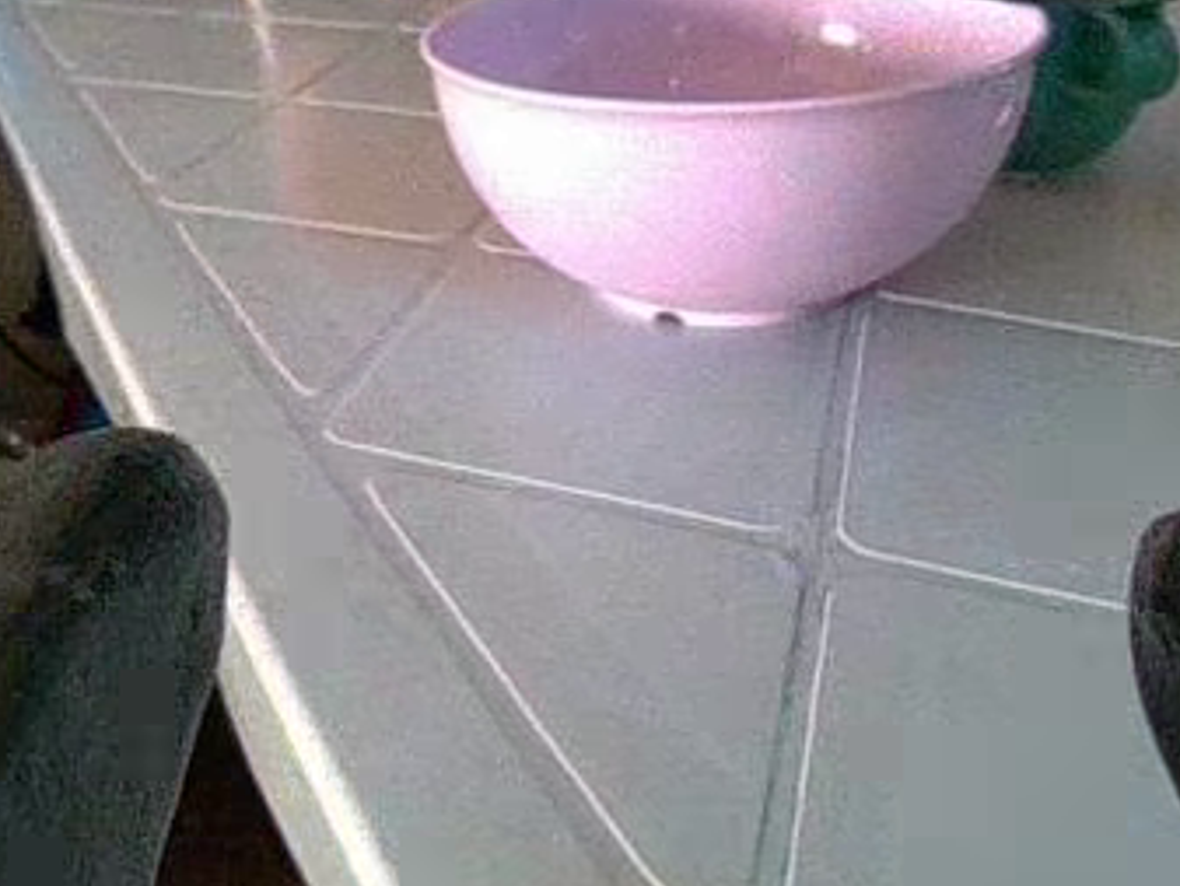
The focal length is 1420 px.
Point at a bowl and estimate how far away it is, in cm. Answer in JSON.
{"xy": [726, 145], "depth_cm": 26.9}
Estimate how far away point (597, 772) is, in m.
0.205
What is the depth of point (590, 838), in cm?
19.3
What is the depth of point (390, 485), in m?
0.277
